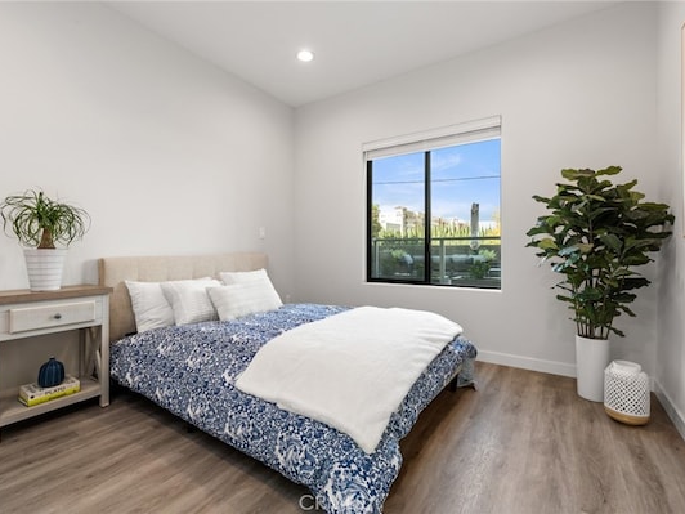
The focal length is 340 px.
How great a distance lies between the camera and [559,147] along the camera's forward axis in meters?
2.79

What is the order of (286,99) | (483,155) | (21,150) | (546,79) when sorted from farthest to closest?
(286,99), (483,155), (546,79), (21,150)

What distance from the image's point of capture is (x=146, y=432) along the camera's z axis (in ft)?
6.51

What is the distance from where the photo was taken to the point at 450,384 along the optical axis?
256cm

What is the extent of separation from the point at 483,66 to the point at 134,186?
10.6 feet

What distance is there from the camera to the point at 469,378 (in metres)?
2.54

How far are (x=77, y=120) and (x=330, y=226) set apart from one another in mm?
2480

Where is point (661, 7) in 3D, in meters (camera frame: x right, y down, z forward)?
(2.23, -1.74, 2.35)

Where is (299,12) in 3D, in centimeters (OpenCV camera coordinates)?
(-34, -191, 267)

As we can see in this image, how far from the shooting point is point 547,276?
2.83 m

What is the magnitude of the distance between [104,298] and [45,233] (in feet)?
1.67

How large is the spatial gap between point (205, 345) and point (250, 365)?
0.43m

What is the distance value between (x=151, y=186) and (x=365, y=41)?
7.37 ft

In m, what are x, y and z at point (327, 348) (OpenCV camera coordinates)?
(-0.07, 0.47, 1.73)

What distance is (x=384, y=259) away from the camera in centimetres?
396

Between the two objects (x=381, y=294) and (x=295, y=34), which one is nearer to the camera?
(x=295, y=34)

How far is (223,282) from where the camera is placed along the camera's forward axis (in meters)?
2.97

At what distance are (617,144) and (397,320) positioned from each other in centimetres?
219

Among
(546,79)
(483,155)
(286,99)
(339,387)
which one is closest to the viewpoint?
(339,387)

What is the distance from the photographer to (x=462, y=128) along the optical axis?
3.23 m

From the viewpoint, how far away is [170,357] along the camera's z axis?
2.10 metres

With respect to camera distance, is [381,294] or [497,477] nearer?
[497,477]

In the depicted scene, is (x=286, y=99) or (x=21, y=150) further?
(x=286, y=99)
